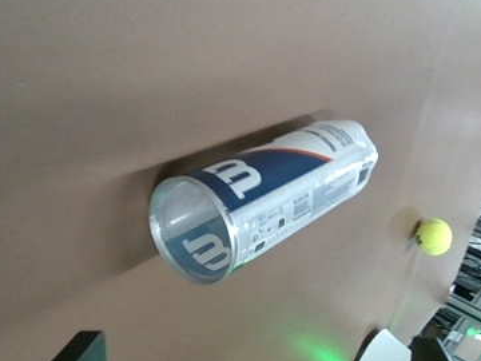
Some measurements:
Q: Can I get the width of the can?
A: 7.0 cm
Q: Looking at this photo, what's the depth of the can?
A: Close to 33.1 cm.
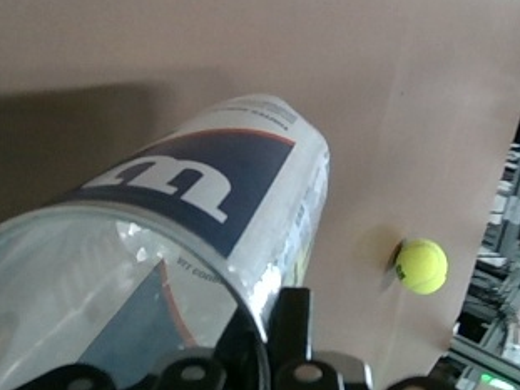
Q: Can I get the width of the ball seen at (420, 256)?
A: 6.5 cm
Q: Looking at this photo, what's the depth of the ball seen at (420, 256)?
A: Close to 81.3 cm.
